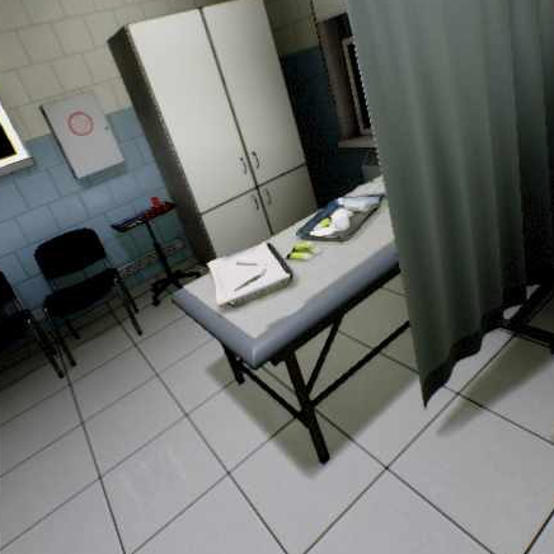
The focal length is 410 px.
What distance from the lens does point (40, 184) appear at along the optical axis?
3.15 metres

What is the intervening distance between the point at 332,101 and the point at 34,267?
2.95m

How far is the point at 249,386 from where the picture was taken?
2399 millimetres

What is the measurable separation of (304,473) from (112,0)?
3.62 meters

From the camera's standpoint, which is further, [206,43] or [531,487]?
[206,43]

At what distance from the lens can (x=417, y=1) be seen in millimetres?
1192

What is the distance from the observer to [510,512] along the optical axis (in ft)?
4.97

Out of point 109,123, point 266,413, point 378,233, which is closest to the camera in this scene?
point 378,233

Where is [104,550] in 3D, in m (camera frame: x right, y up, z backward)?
(-0.73, -1.14, -1.81)

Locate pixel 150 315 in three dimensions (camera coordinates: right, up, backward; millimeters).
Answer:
(-1075, -312, -3466)

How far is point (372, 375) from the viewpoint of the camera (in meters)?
2.21

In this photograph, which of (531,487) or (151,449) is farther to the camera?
(151,449)

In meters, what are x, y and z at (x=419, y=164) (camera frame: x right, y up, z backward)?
(0.48, 0.39, -1.36)

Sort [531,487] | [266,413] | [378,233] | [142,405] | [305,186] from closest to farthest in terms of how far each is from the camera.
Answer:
[531,487] → [378,233] → [266,413] → [142,405] → [305,186]

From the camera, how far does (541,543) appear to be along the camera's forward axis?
142 cm

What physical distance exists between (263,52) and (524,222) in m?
2.48

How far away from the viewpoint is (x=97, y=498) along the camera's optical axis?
2.04 metres

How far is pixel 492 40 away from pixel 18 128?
3.17 metres

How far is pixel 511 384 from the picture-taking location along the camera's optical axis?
6.35 ft

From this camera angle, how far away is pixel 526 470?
5.29 feet

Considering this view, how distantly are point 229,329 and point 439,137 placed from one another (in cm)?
106

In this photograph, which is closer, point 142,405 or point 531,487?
point 531,487

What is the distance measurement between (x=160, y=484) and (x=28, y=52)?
309cm
